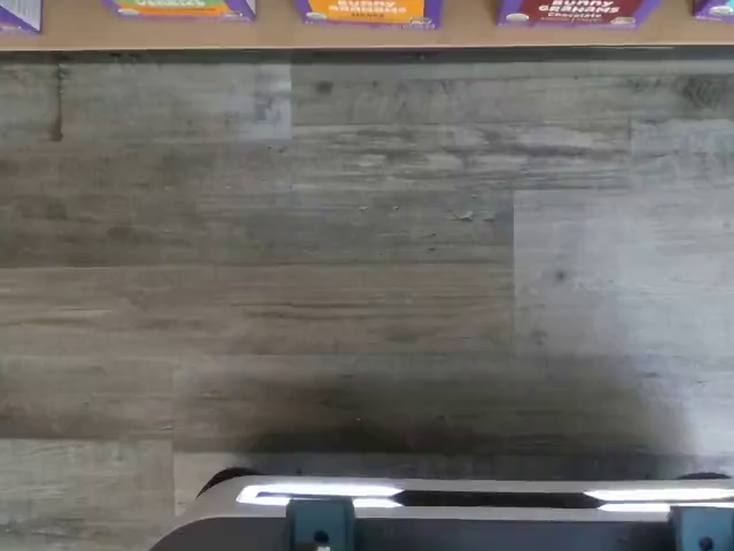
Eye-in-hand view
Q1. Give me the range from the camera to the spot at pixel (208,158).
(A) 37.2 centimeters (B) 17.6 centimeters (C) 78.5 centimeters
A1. (C)

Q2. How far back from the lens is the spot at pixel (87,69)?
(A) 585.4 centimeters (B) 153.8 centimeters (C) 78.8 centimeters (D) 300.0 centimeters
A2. (C)

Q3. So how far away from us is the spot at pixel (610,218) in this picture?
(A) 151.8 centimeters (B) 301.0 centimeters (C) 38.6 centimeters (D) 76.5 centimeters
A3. (D)

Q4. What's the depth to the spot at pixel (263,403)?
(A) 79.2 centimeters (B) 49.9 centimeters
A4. (A)

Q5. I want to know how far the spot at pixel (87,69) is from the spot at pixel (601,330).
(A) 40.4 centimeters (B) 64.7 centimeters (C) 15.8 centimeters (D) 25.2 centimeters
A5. (B)

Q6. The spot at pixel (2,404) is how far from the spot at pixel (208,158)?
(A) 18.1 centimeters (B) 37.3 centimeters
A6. (B)

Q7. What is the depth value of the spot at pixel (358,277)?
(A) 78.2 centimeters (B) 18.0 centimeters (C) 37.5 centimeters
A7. (A)

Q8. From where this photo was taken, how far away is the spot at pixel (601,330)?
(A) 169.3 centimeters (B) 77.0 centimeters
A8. (B)

